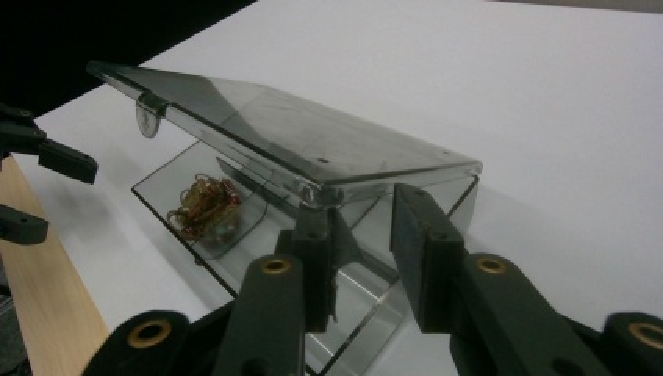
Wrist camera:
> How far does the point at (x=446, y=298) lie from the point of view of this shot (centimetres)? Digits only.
7.7
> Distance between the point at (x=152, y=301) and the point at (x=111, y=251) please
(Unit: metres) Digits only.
0.069
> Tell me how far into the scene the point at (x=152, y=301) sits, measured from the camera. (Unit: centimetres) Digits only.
21.9
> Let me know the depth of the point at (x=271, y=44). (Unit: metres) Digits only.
0.458
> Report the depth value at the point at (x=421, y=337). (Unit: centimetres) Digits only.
17.2
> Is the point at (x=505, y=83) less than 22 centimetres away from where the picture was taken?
no
